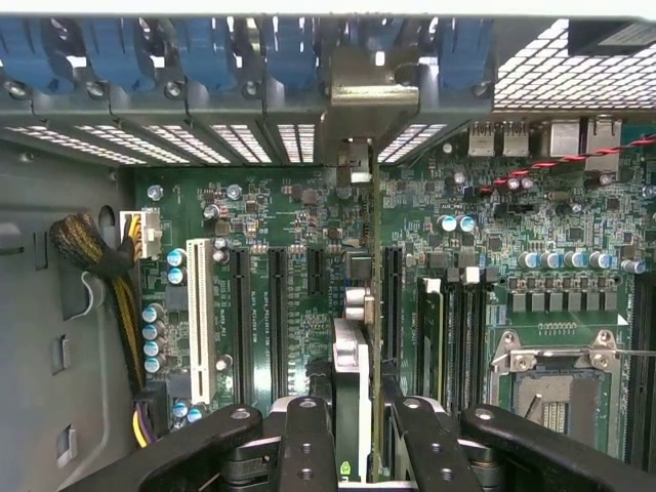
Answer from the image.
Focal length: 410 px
What distance separates the CPU socket at pixel (559, 373) from the camera?
A) 576 mm
B) 359 mm
C) 922 mm
D) 224 mm
D)

Say how far the gpu at pixel (352, 369) is from the green motherboard at pixel (278, 205).
A) 112 mm
B) 30 mm
C) 218 mm
D) 58 mm
A)

Give me the direct distance from the CPU socket at pixel (559, 373) to the point at (591, 138).
A) 61 mm
B) 127 mm
B)

